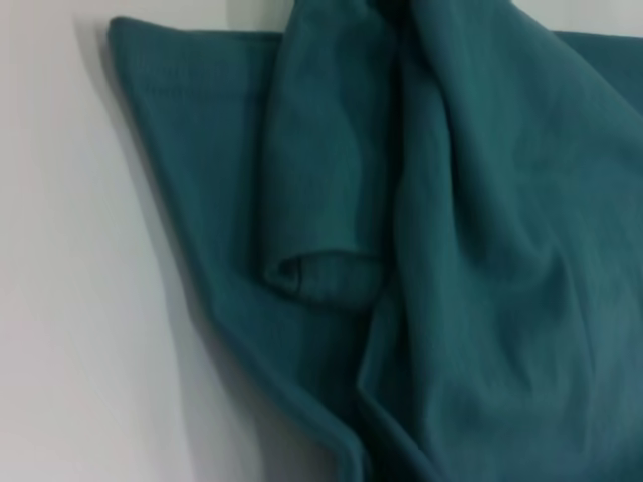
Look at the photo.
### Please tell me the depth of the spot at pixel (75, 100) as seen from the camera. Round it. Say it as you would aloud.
Eighteen centimetres.

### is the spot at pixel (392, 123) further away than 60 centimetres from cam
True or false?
False.

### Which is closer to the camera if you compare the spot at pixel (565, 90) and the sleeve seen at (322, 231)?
The sleeve seen at (322, 231).

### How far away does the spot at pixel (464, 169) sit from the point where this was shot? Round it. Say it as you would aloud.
Twenty-five centimetres.

